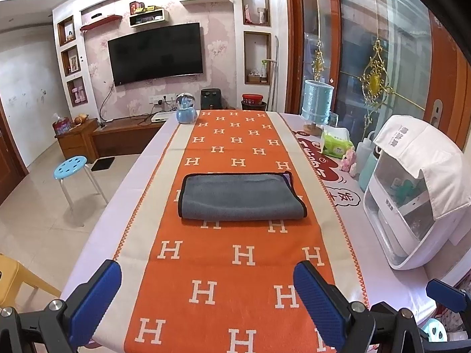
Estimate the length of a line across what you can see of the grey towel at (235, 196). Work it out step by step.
True span ~ 29.7 cm
Edges: (178, 198), (297, 195)
Span in pixels = sqrt((297 - 178)**2 + (198 - 195)**2) = 119 px
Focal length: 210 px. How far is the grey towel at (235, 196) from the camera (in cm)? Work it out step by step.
Distance = focal length * true span / span in pixels = 210 * 29.7 / 119 = 52.4 cm
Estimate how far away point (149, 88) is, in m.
2.14
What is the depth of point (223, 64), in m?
1.90
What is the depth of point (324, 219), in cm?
44.5
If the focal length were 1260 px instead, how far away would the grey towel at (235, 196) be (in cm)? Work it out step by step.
Distance = focal length * true span / span in pixels = 1260 * 29.7 / 119 = 314.5 cm
